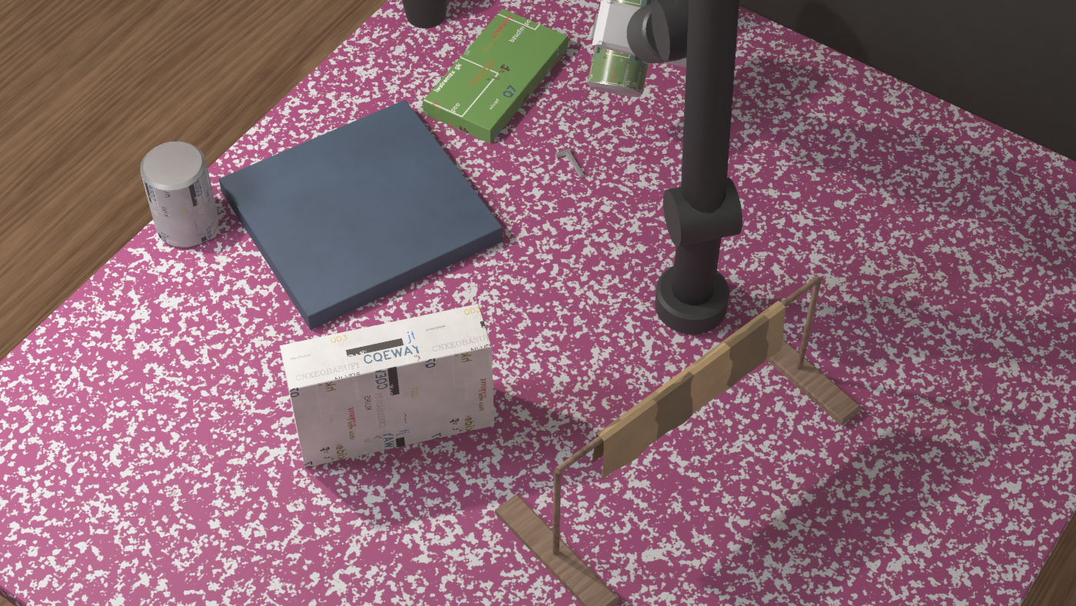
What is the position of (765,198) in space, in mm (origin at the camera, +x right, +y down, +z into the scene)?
(272, -126, 2083)

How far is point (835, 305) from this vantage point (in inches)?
78.22

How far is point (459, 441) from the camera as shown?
1.876 metres

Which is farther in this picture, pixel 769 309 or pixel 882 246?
pixel 882 246

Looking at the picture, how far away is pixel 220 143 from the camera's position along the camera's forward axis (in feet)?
10.507

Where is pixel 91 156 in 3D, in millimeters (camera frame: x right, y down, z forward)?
(-819, -268, 3182)

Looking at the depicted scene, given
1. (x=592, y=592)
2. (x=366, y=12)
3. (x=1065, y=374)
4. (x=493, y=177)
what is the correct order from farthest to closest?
1. (x=366, y=12)
2. (x=493, y=177)
3. (x=1065, y=374)
4. (x=592, y=592)

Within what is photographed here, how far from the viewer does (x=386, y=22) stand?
7.419 ft

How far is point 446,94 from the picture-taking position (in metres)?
2.149

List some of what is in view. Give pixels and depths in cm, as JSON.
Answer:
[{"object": "can", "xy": [180, 194], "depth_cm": 195.6}, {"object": "box", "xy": [495, 75], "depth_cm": 216.9}]

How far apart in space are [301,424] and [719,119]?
527mm

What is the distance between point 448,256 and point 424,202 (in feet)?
0.264

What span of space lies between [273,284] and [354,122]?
0.799ft

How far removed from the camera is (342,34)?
11.071 ft

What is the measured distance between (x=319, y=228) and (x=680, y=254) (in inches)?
16.96

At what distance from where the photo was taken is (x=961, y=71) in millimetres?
2315

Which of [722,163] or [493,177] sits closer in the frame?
[722,163]

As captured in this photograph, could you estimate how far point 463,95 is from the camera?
214.9 cm
